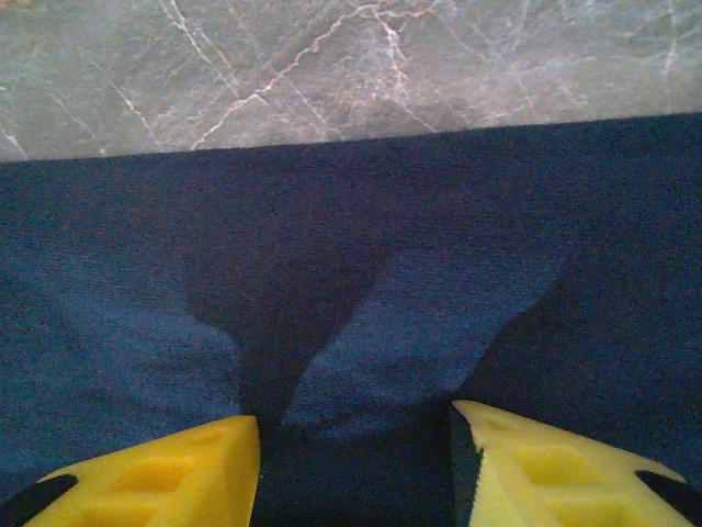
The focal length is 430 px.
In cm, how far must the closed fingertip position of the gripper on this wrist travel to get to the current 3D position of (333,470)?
1.5

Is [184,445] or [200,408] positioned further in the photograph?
[200,408]

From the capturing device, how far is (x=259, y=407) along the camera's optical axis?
0.097 meters

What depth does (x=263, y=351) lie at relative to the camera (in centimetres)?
9.4

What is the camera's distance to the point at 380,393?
9.3 cm

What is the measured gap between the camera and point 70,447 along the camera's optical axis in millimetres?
106

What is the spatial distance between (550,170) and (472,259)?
2.2 cm

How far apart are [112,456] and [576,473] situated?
75 millimetres

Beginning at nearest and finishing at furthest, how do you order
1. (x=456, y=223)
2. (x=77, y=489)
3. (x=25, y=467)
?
(x=77, y=489) < (x=456, y=223) < (x=25, y=467)

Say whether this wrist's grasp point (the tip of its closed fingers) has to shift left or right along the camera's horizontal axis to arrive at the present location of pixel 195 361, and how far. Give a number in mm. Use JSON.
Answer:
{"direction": "left", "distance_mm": 35}

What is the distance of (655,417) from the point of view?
8.8 centimetres

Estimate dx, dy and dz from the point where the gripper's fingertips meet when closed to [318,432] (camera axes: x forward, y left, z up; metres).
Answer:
(0.004, 0.007, -0.003)

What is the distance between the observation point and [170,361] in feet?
0.320

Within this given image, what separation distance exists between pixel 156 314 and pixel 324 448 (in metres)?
0.048

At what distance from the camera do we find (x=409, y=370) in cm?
9.1

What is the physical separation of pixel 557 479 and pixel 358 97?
75mm

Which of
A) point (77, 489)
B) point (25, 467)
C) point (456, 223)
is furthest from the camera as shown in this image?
point (25, 467)

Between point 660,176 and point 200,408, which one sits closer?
point 660,176

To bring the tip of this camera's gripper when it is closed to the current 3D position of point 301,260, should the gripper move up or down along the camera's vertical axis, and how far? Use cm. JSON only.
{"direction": "up", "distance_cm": 3.5}

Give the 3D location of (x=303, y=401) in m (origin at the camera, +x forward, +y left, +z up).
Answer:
(0.096, 0.009, -0.030)

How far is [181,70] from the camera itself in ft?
0.276

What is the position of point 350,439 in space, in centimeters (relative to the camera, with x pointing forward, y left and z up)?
(9.7, -0.1, -3.9)

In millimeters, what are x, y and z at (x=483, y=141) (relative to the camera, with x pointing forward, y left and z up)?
(80, -25, 23)

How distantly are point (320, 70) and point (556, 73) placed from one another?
0.140ft

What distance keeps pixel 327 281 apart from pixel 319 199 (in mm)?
17

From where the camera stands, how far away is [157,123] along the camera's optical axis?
0.087 metres
